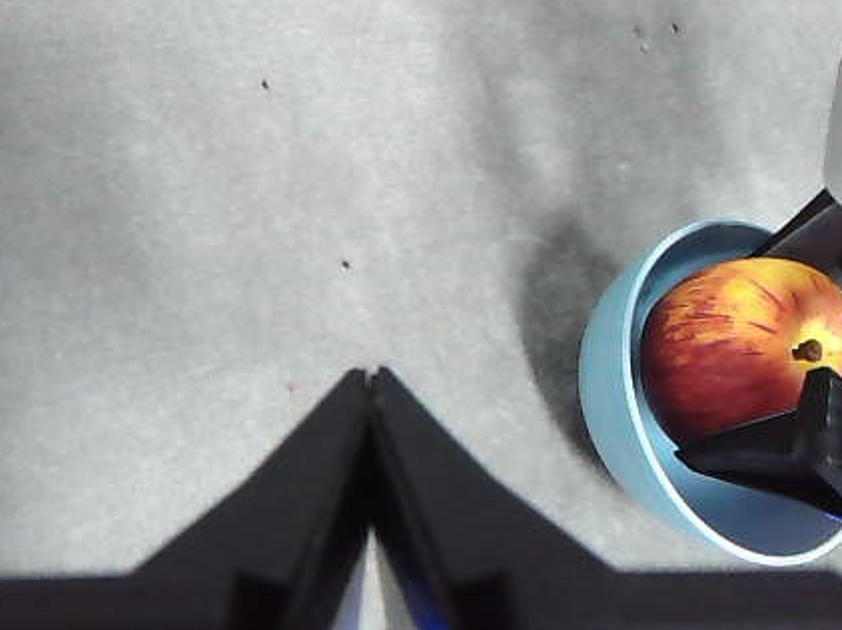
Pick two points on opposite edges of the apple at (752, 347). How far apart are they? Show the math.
Physical span: about 5.1 cm
Edge pixels: (732, 262), (768, 415)
Span in the image = sqrt((768 - 732)^2 + (415 - 262)^2) = 157 px
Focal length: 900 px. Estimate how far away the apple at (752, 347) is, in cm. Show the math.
Depth = focal length * physical span / span in the image = 900 * 5.1 / 157 = 29.2 cm
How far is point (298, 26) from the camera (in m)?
0.346
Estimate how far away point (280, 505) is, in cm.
9.0
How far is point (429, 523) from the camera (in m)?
0.086
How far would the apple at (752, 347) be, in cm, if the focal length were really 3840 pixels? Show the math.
Depth = focal length * physical span / span in the image = 3840 * 5.1 / 157 = 124.7 cm
